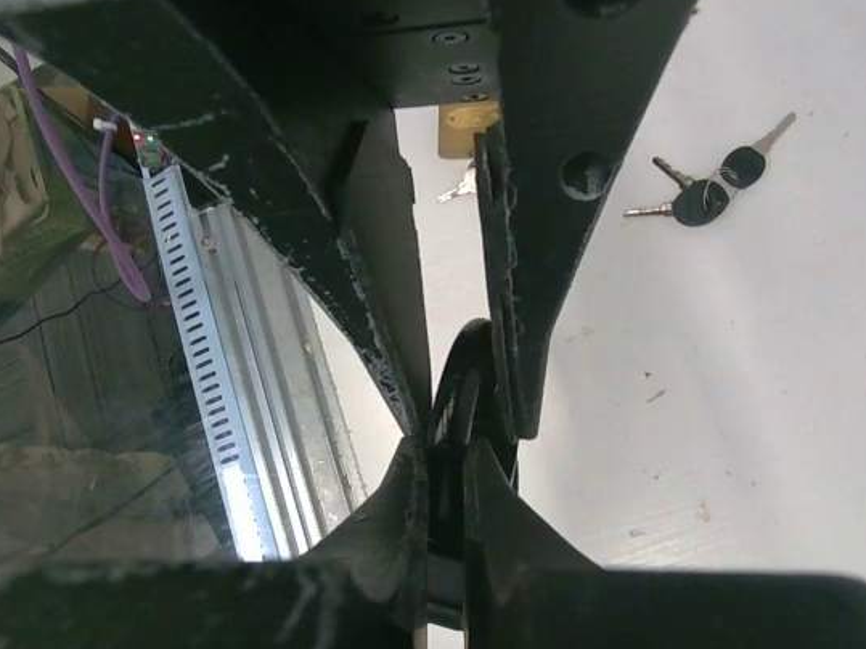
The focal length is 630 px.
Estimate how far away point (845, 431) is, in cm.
40.9
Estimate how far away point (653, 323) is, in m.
0.446
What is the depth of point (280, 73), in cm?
7.7
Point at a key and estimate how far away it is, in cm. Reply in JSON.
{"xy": [744, 166], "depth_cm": 43.1}
